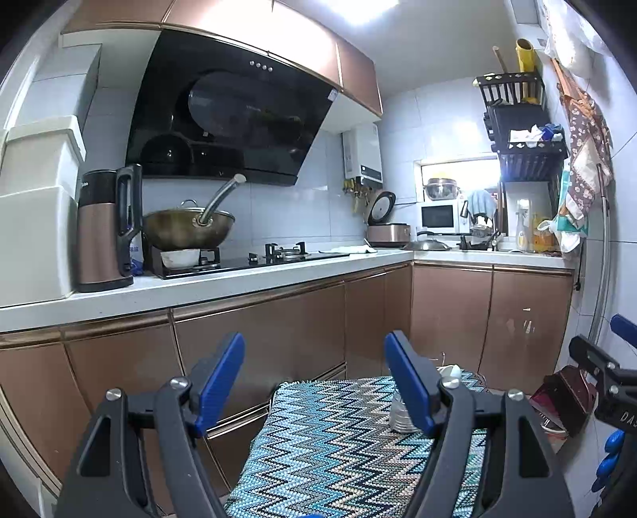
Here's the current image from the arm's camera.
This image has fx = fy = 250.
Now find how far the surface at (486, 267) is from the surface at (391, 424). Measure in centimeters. Roughly 90.6 cm.
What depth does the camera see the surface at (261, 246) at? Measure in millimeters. Its depth is about 1254 mm.
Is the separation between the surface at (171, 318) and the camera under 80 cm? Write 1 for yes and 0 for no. 1
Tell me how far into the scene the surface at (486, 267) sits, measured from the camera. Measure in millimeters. Roughly 965 mm from the viewpoint.
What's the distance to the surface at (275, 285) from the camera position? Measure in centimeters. It's about 62.1 cm away.
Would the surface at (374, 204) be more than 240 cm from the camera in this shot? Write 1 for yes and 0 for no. 0
